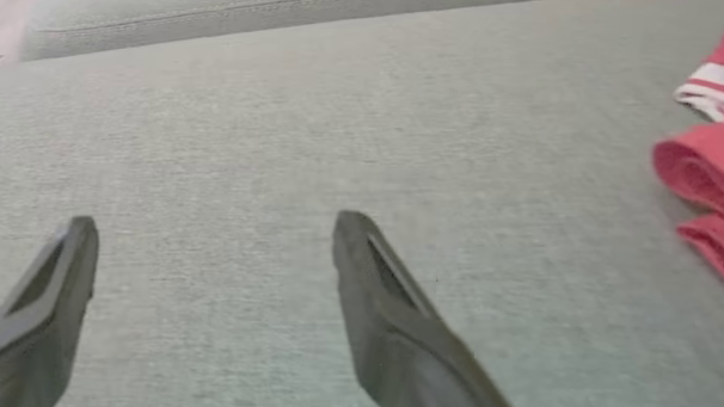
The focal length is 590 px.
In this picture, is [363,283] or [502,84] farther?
[502,84]

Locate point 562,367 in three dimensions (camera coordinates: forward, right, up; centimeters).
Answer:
(17.4, 5.1, -4.3)

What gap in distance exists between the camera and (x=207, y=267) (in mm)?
193

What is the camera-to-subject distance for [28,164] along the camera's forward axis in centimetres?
23.7

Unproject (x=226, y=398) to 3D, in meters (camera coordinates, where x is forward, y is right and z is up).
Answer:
(0.159, -0.037, -0.054)

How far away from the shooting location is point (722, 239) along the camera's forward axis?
199 millimetres

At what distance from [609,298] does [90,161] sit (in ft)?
0.645

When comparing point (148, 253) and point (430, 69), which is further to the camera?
point (430, 69)

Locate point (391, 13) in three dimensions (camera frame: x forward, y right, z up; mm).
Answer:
(543, 25, 169)

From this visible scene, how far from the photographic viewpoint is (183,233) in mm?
205

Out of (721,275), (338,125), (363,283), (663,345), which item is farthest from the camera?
(338,125)

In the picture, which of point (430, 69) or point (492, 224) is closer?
point (492, 224)

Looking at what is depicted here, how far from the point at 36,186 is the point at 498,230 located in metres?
0.179

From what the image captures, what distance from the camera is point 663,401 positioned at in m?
0.169

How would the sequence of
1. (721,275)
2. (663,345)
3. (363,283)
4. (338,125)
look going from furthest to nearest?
(338,125) → (721,275) → (663,345) → (363,283)

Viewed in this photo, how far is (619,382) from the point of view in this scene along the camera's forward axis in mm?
172

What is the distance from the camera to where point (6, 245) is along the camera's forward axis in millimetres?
197

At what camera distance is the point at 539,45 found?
1.081ft

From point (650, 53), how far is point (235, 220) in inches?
8.84

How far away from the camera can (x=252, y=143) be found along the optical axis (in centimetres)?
24.9

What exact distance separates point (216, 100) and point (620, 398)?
20.2 cm

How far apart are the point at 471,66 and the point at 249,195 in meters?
0.144
